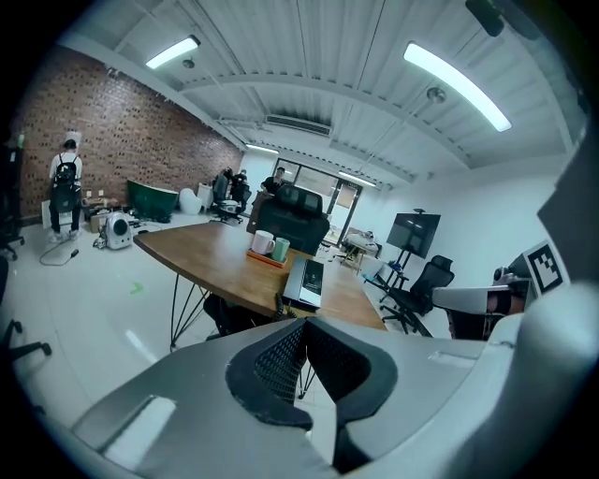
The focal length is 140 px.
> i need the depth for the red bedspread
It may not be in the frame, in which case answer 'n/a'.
n/a
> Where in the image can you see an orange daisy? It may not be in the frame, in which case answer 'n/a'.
n/a
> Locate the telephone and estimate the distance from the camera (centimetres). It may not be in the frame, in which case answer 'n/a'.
(306, 280), 42.7 cm
